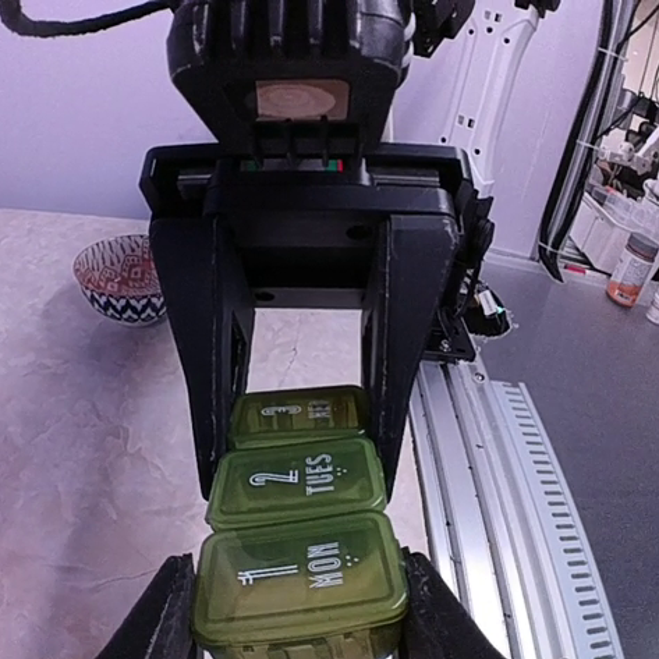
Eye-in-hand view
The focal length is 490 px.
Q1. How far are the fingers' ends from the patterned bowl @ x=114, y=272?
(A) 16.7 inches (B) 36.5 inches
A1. (A) 16.7 inches

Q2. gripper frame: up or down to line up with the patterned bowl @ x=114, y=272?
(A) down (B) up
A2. (A) down

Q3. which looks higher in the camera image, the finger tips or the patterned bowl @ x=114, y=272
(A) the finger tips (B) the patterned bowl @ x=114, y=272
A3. (B) the patterned bowl @ x=114, y=272

